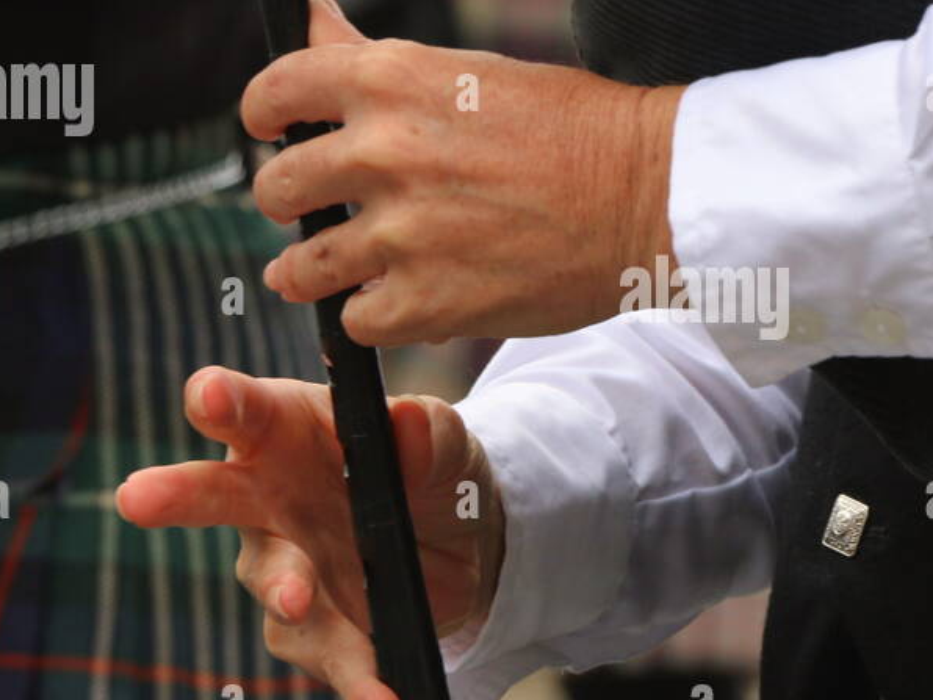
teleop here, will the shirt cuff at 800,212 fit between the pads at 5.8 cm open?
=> no
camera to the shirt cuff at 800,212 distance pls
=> 38.9 in
